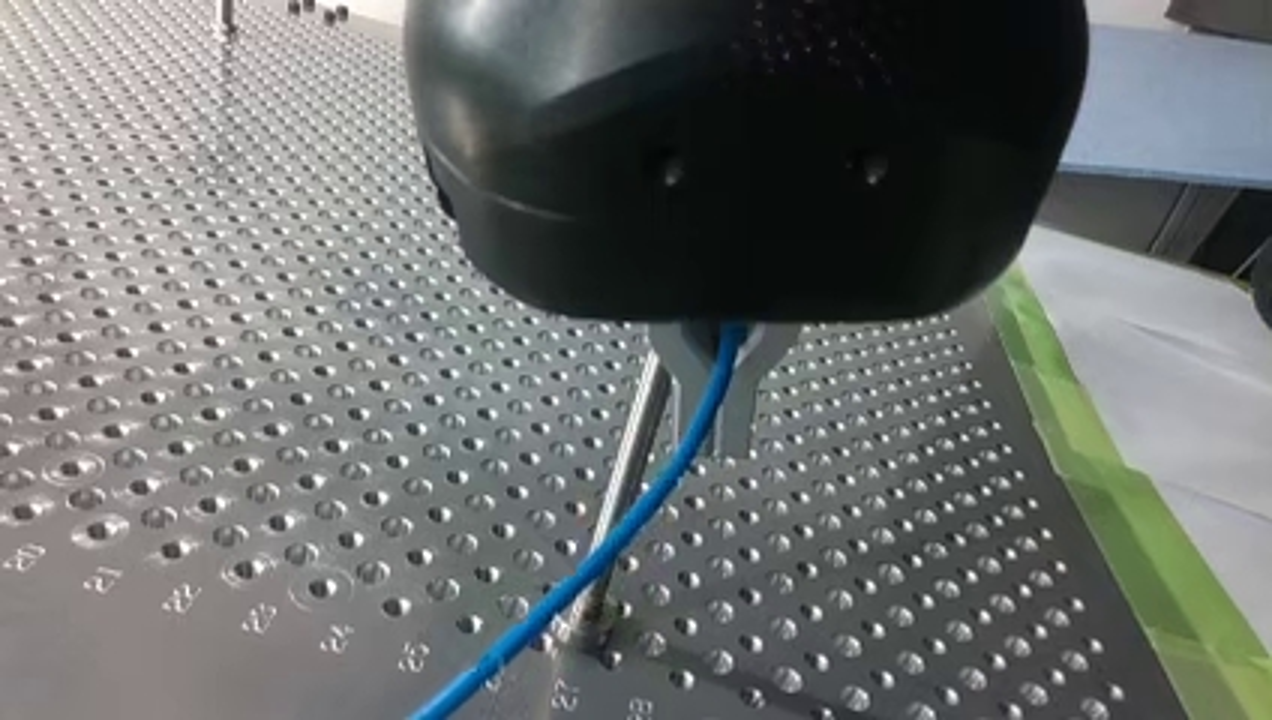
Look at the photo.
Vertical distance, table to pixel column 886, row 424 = 0.0 centimetres
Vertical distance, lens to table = 18.7 centimetres
